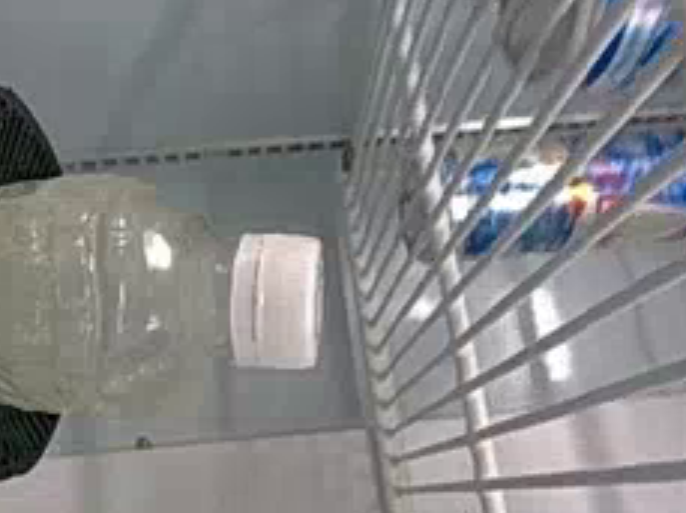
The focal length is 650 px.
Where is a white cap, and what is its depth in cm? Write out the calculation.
Pixel: (277, 298)
Endpoints: (277, 235), (277, 367)
Size in pixels = 367 - 235 = 132 px
Actual size ~ 2.9 cm
Depth = focal length * actual size / size in pixels = 650 * 2.9 / 132 = 14.3 cm
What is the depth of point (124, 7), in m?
0.311
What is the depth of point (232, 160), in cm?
45.4
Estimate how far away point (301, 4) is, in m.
0.321
